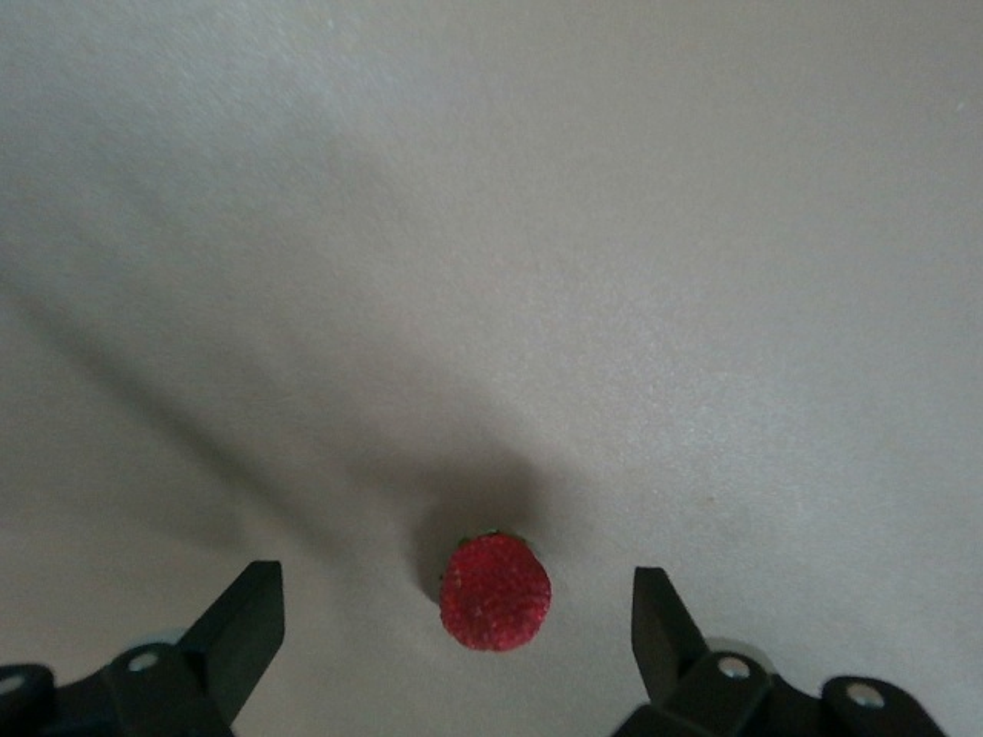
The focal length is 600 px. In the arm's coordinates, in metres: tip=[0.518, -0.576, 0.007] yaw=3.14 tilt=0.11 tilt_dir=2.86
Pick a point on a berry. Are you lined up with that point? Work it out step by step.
Berry: at (495, 591)
Going straight down, the gripper lands at: (459, 600)
Offset right in the image ~ 0.009 m
Offset up in the image ~ 0.007 m
Image right, in the arm's axes = (cos(yaw), sin(yaw)) = (cos(3.14), sin(3.14)) = (-1.000, 0.002)
Image up, in the arm's axes = (-sin(yaw), cos(yaw)) = (-0.002, -1.000)
Move = offset right * image right + offset up * image up = 0.009 * (-1.000, 0.002) + 0.007 * (-0.002, -1.000) = (-0.009, -0.007) m
New position = tip + move = (0.518, -0.576) + (-0.009, -0.007) = (0.509, -0.583) m
Distance to move = sqrt((-0.009)**2 + (-0.007)**2) = 0.011 m
Lined up (within 0.02 m)? 0.011 < 0.02, so yes
